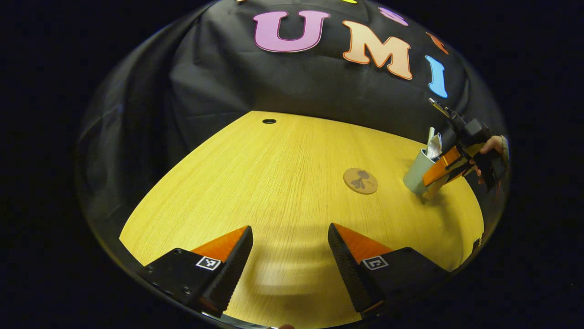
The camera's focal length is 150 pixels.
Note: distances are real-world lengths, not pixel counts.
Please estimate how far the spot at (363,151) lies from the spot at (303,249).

about 351 mm

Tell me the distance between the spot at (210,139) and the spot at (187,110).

about 315 mm

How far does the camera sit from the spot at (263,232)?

about 189 mm

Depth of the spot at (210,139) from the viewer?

about 396 mm

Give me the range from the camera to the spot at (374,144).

about 451 mm

